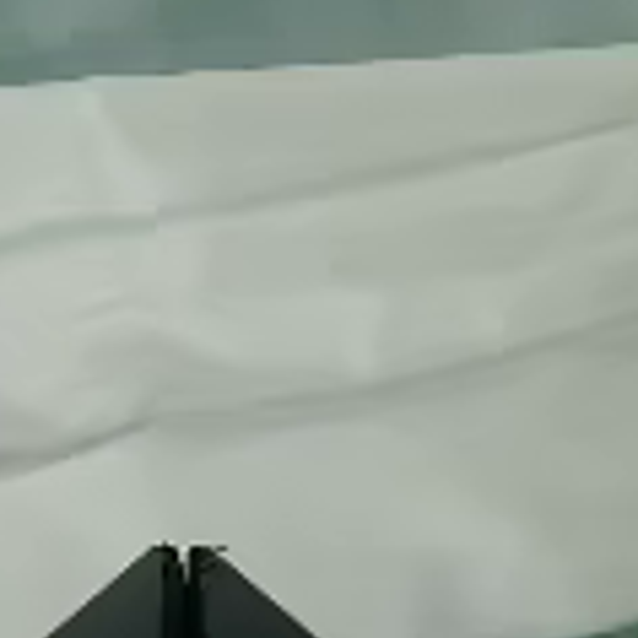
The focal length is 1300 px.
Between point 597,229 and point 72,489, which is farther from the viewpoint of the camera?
point 597,229

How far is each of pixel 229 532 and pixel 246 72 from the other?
0.13 metres

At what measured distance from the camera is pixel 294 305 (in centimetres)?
36.5

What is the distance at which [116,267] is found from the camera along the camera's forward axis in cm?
33.0

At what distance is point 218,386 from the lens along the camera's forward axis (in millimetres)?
345

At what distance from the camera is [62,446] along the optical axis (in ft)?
1.03

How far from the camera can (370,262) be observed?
15.05 inches

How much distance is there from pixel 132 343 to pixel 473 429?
0.12m

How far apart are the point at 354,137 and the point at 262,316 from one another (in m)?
0.06

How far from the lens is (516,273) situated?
0.41 metres

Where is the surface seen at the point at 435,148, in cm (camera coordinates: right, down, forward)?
(3.5, -5.1, 39.9)

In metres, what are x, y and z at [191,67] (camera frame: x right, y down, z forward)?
(-0.034, -0.068, 0.353)

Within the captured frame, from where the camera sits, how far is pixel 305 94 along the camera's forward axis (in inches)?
14.78

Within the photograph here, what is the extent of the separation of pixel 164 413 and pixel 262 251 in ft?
0.18

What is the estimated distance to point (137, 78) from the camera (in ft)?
1.12

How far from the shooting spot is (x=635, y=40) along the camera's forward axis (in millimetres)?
476

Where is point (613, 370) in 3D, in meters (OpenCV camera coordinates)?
(0.094, 0.017, 0.428)

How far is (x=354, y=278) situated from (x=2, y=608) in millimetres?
141
